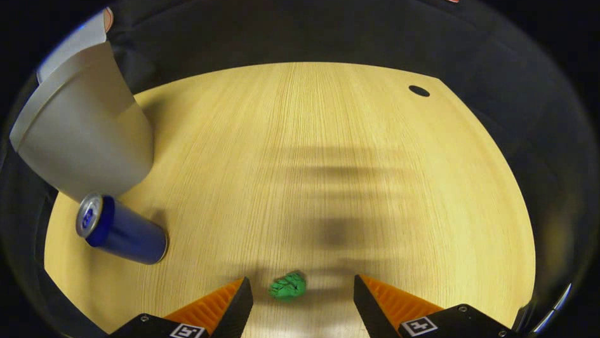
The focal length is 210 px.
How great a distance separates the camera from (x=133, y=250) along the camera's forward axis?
14.0 cm

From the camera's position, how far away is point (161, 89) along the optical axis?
18.49 inches

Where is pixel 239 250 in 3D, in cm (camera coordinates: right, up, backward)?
(-6.5, -9.6, -19.3)

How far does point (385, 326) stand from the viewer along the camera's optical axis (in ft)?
0.220

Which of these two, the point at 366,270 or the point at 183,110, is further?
the point at 183,110

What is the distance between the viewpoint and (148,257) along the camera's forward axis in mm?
162

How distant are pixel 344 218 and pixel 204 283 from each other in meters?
0.175

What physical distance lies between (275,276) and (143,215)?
212 mm

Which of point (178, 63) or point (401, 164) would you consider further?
point (178, 63)

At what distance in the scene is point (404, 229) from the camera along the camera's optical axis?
20.0cm

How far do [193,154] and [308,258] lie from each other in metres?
0.236

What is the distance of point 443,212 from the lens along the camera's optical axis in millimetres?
208

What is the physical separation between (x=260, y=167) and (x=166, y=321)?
0.221 m

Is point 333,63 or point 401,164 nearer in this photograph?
point 401,164

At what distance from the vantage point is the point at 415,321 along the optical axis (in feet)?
0.189

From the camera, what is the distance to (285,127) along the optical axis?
304 mm

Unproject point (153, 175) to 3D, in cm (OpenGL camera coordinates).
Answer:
(-23.3, -0.4, -26.6)

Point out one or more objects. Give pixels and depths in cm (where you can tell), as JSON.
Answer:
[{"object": "blue pop can", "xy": [121, 229], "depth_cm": 12.7}, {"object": "grey plastic bin", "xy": [84, 131]}, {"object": "pale wooden desktop", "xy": [332, 150], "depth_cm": 27.2}]
